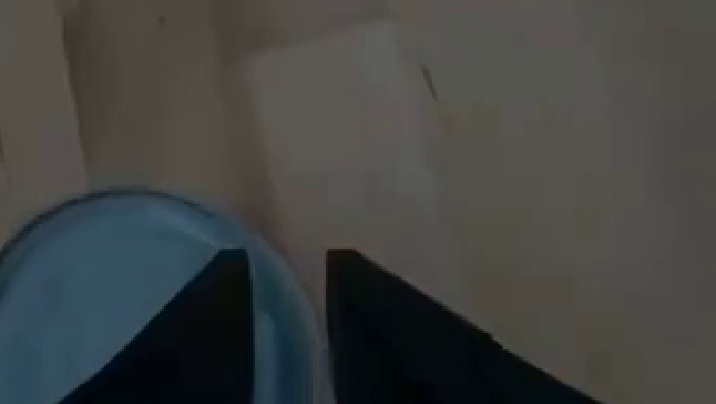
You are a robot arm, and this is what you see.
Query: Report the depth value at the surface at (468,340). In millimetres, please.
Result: 78
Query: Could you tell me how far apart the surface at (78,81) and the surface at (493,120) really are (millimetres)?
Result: 114
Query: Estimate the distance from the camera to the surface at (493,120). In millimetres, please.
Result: 188
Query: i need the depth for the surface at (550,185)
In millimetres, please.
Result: 186
